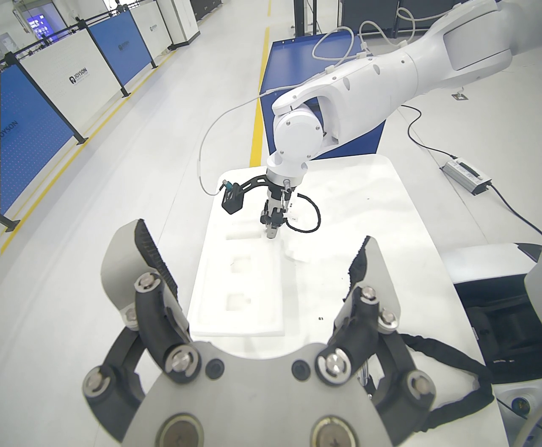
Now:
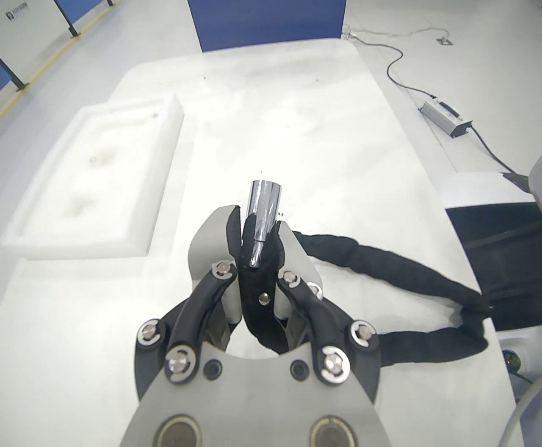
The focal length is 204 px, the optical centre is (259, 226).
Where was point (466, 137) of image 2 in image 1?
[487, 194]
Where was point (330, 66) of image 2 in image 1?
[378, 184]
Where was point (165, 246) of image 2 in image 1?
[294, 331]
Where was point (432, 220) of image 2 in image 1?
[460, 317]
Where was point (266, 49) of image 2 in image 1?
[327, 164]
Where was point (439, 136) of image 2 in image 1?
[462, 194]
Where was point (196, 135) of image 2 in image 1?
[293, 243]
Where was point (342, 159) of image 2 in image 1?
[399, 269]
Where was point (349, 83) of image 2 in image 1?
[395, 201]
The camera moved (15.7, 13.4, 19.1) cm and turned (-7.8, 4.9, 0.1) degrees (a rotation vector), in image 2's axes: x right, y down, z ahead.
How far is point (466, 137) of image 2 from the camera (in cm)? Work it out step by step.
Match in image 1: (487, 194)
Lens distortion: too large to triangulate
Depth ≈ 105.7 cm
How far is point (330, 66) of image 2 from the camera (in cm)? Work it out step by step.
Match in image 1: (378, 184)
Lens distortion: too large to triangulate
Depth ≈ 42.3 cm
